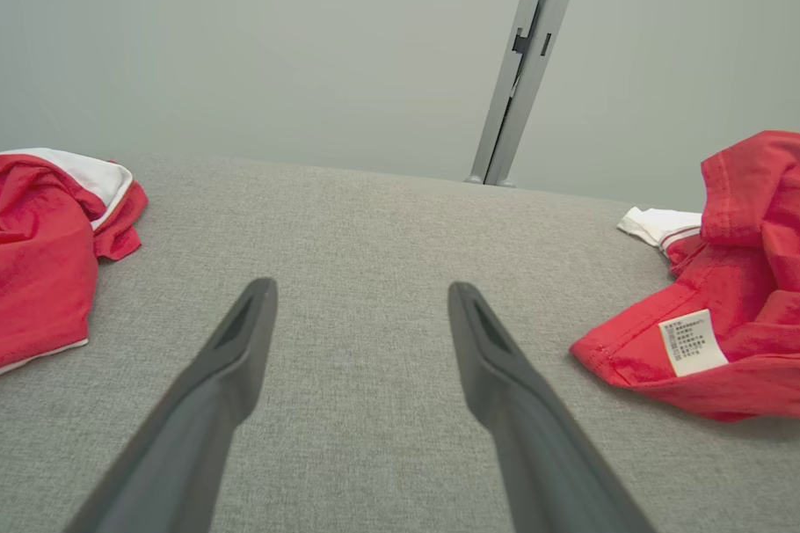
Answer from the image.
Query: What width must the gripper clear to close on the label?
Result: Around 2.5 cm, I'd say.
